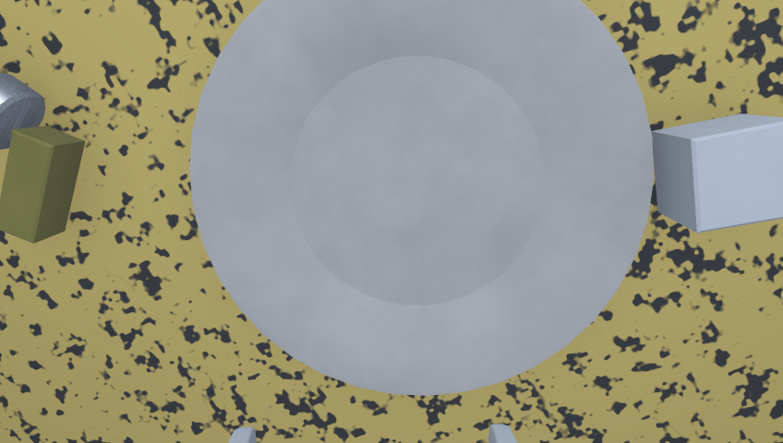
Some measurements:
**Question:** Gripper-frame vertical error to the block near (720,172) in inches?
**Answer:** 0.4 inches up

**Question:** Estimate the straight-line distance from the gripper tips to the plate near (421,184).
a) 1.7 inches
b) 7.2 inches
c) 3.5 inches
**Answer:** b) 7.2 inches

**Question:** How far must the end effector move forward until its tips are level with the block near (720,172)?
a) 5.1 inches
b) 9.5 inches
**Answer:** a) 5.1 inches

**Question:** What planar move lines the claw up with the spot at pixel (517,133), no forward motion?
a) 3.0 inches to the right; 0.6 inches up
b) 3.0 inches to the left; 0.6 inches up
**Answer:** a) 3.0 inches to the right; 0.6 inches up

